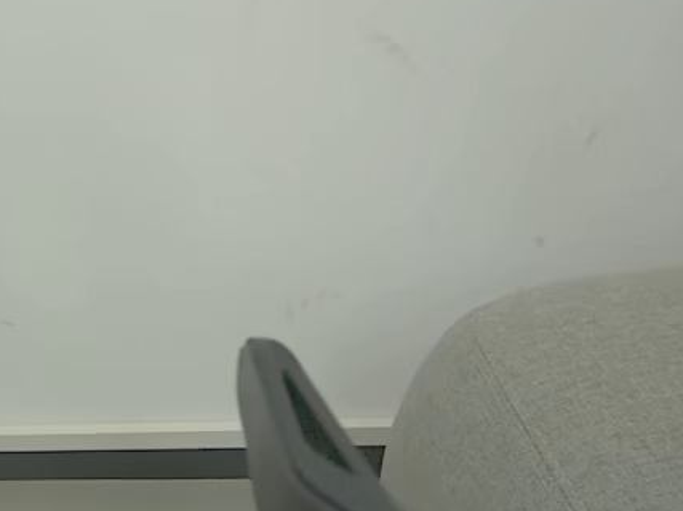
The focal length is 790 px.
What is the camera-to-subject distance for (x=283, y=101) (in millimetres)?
657

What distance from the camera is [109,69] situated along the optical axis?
2.048 feet

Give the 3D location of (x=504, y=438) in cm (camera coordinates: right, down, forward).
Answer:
(7.4, 8.7, 40.1)

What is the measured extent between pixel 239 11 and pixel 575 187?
1.018 ft

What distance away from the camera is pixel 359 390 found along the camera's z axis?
782 mm

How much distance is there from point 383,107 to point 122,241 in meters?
0.245

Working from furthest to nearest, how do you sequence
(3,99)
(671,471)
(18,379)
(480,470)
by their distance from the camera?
1. (18,379)
2. (3,99)
3. (480,470)
4. (671,471)

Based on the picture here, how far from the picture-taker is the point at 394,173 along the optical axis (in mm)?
696

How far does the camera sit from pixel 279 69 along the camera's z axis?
2.121 feet

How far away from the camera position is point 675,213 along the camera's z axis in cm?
74.5

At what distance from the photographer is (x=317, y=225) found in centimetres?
70.6

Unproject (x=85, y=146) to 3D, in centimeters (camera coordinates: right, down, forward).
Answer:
(-21.3, -9.6, 64.6)

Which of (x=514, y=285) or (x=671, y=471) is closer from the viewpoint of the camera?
(x=671, y=471)

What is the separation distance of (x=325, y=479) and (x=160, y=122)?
59.8cm

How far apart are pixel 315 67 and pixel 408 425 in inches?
11.85

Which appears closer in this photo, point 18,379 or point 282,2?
point 282,2

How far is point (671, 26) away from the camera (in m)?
0.678

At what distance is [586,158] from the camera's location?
714 mm

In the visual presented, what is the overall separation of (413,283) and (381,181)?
0.335 feet

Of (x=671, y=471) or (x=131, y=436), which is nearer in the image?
(x=671, y=471)

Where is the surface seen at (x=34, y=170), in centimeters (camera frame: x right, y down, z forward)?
(-26.0, -7.8, 64.7)

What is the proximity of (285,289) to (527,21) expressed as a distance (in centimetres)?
28.2

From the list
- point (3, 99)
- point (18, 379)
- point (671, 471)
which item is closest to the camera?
point (671, 471)
